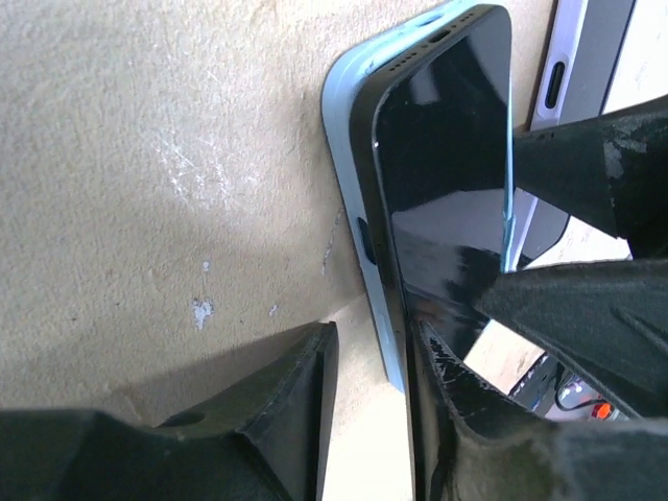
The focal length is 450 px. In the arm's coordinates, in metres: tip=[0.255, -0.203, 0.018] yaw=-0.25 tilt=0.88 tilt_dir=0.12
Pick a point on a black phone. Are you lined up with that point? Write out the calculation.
Black phone: pixel (430, 130)
Going straight down, the gripper lands at: (343, 312)
Offset right in the image ≈ 0.019 m
Offset up in the image ≈ 0.063 m
Image right, in the arm's axes = (cos(yaw), sin(yaw)) = (cos(-0.25), sin(-0.25)) = (0.969, -0.247)
Image up, in the arm's axes = (-sin(yaw), cos(yaw)) = (0.247, 0.969)
Move = offset right * image right + offset up * image up = 0.019 * (0.969, -0.247) + 0.063 * (0.247, 0.969) = (0.034, 0.056) m
New position = tip + move = (0.255, -0.203) + (0.034, 0.056) = (0.289, -0.147) m
Length of the move = sqrt(0.034^2 + 0.056^2) = 0.066 m
Lined up (within 0.02 m)? 0.066 >= 0.02, so no
